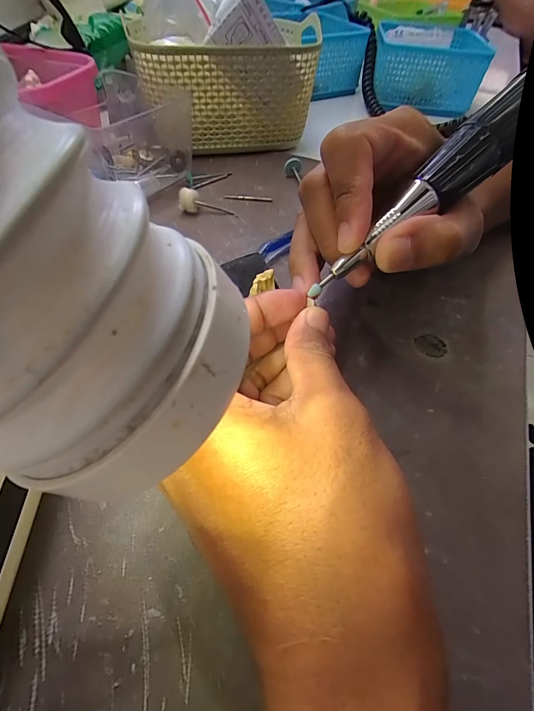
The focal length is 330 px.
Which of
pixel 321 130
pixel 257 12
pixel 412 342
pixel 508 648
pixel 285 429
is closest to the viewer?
pixel 285 429

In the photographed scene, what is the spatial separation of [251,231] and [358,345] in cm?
13.2

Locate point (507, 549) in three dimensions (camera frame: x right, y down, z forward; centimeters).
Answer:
(9.9, 8.0, 13.5)

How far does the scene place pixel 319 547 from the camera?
7.4cm

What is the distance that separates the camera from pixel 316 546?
75 mm

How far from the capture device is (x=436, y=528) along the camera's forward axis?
140mm

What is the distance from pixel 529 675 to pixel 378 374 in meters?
0.12

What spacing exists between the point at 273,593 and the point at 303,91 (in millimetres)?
378

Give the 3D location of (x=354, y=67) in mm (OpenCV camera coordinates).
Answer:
(116, -380, 432)

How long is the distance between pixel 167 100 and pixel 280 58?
0.334ft

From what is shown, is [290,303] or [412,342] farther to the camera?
[412,342]

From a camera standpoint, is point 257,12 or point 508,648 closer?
point 508,648

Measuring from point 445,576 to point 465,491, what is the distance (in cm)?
3.8

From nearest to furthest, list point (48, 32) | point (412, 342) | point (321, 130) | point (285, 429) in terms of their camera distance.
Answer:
point (285, 429)
point (412, 342)
point (48, 32)
point (321, 130)

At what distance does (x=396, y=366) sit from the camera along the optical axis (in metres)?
0.19

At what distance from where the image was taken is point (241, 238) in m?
0.25

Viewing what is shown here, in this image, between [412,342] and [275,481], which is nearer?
[275,481]

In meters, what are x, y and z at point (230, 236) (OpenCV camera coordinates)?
(-0.028, -0.092, 0.253)

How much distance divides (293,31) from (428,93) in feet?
0.61

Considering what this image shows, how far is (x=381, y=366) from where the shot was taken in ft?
0.62

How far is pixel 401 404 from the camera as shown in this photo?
0.571 ft

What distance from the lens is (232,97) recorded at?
0.29m

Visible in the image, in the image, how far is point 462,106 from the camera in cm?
41.5
